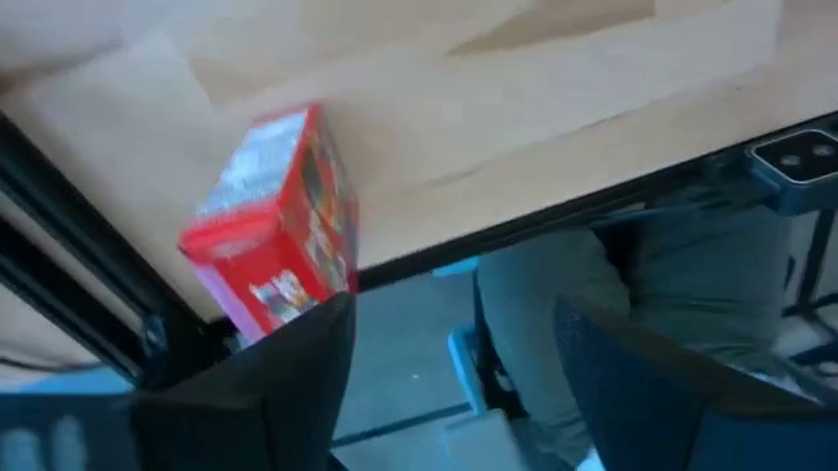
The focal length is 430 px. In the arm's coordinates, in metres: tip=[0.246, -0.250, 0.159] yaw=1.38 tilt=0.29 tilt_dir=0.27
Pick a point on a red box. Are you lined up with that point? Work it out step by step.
Red box: pixel (269, 240)
Spot straight below the gripper: (401, 107)
Offset right in the picture ≈ -0.059 m
Offset up in the picture ≈ -0.007 m
Picture right, in the arm's axes = (cos(yaw), sin(yaw)) = (cos(1.38), sin(1.38)) = (0.190, 0.982)
Picture up, in the arm's axes = (-sin(yaw), cos(yaw)) = (-0.982, 0.190)
Move = offset right × picture right + offset up × picture up = -0.059 × (0.190, 0.982) + (-0.007) × (-0.982, 0.190) = (-0.004, -0.059) m
Goal = tip + move = (0.246, -0.250) + (-0.004, -0.059) = (0.242, -0.309) m
Length of the move = √((-0.004)² + (-0.059)²) = 0.059 m
Lined up (within 0.02 m)? 0.059 ≥ 0.02, so no
